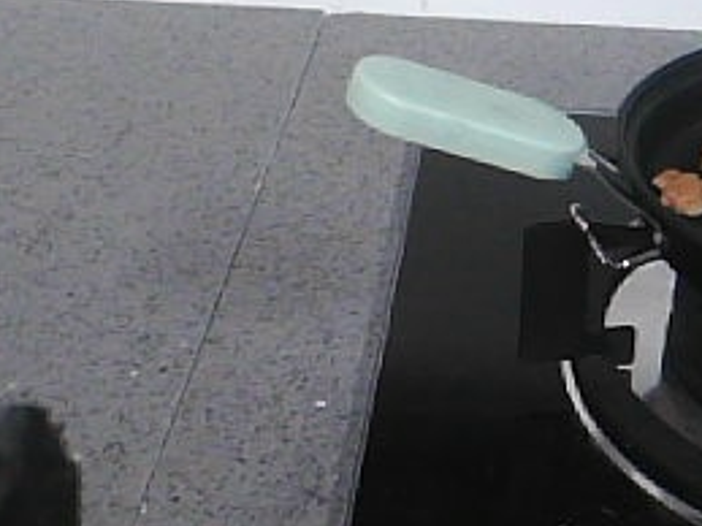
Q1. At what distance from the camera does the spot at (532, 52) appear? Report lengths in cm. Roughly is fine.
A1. ~63 cm

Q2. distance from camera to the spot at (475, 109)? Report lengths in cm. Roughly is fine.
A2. ~34 cm

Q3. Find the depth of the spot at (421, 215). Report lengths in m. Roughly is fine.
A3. ~0.51 m

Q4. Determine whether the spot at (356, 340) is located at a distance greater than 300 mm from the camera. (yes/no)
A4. yes

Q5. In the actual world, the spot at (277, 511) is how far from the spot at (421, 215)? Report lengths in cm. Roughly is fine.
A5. ~16 cm

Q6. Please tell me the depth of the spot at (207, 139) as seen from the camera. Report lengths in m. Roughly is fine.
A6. ~0.57 m

